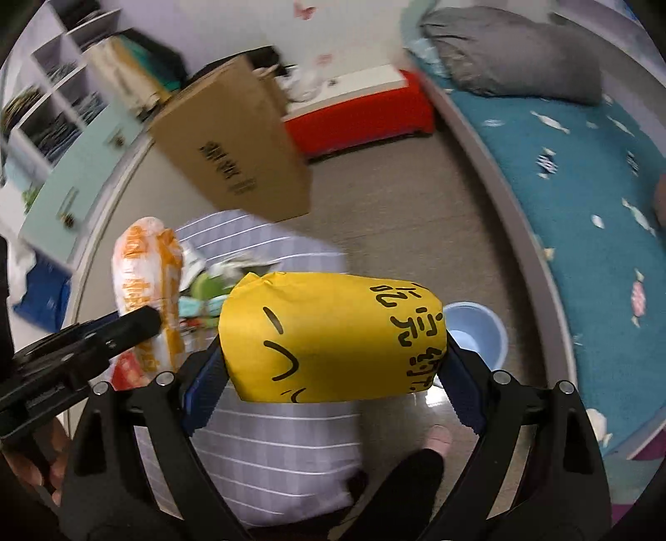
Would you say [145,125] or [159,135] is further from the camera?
[145,125]

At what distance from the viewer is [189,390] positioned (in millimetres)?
64

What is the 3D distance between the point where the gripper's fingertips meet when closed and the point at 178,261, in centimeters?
11.1

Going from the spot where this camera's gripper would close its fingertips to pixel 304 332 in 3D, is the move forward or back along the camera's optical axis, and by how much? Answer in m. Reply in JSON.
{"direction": "back", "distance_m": 0.040}

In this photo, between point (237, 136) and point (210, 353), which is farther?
point (237, 136)

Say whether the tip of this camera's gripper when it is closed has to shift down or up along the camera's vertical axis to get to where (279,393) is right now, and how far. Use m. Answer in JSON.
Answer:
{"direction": "down", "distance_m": 0.019}

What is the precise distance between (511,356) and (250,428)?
0.890 m

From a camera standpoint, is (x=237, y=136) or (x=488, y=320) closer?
(x=488, y=320)

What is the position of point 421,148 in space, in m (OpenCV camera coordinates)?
(0.487, -0.609, 1.307)

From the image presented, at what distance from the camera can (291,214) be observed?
1338 mm

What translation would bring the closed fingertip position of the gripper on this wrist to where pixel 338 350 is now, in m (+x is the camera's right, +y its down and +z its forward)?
(0.000, -0.003, -0.041)

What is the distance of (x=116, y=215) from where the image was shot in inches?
26.28

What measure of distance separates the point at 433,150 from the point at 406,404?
4.138 ft

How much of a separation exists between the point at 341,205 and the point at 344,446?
3.826 ft

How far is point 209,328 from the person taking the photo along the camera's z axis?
308mm

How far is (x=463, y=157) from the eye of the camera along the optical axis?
3.891 ft

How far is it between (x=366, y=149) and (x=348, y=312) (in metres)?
1.504

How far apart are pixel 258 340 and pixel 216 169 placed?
1149mm

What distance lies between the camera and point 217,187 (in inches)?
44.16

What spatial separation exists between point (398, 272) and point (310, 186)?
715 mm

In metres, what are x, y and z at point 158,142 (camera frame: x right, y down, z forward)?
(-0.753, -0.489, 0.827)

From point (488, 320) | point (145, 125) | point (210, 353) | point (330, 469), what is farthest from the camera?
point (145, 125)

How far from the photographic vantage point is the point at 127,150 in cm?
78.1

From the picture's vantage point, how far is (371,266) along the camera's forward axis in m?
1.078

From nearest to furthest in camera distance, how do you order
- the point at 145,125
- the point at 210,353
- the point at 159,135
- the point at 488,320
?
the point at 210,353 → the point at 488,320 → the point at 159,135 → the point at 145,125

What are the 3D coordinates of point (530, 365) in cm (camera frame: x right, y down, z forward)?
(71.0, 39.5, 66.6)

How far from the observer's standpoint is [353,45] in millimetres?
1112
